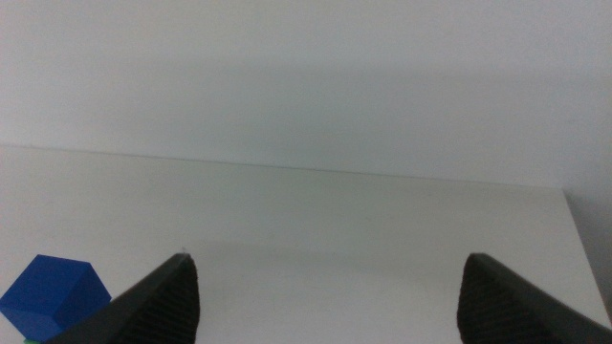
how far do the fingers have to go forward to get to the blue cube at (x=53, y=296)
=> About 169 millimeters.
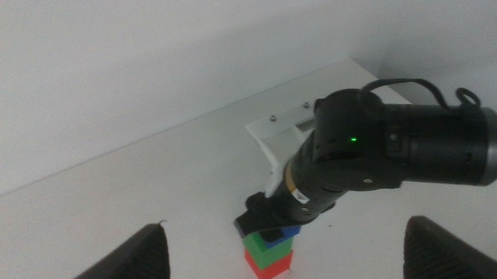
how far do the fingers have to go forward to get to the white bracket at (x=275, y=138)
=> About 275 millimeters.
